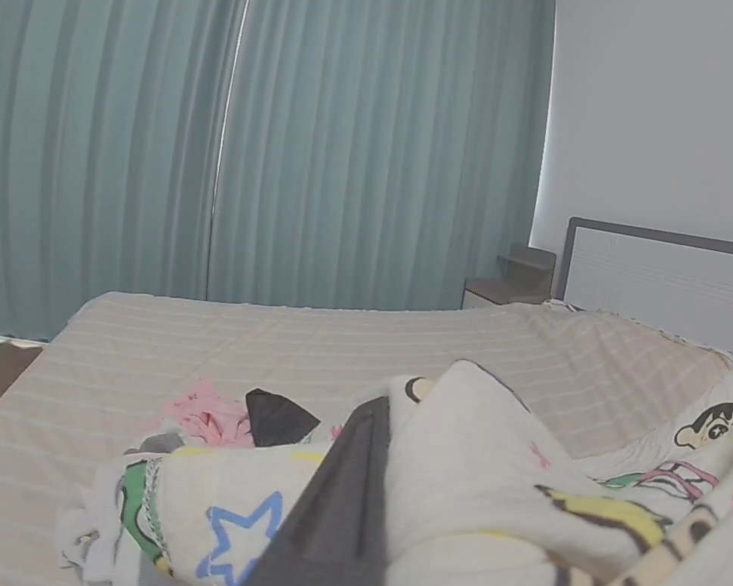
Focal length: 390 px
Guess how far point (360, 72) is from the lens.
1.55 m
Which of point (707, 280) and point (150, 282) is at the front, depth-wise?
point (707, 280)
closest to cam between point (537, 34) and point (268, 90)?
point (268, 90)
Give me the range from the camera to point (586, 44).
1.55 m
